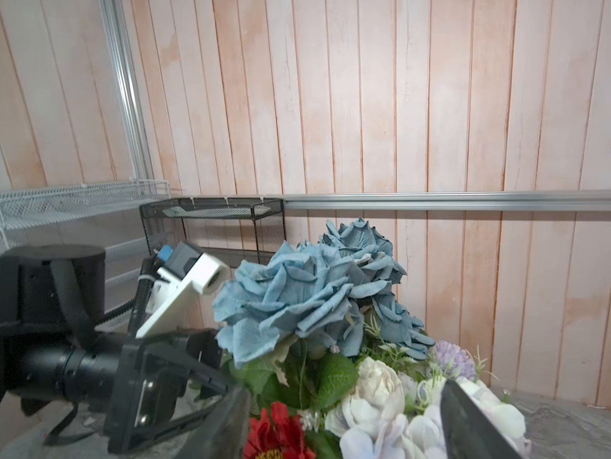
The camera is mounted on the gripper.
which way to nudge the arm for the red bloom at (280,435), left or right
left
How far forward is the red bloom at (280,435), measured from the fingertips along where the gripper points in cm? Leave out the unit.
4
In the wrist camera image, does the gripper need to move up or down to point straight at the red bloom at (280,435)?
down
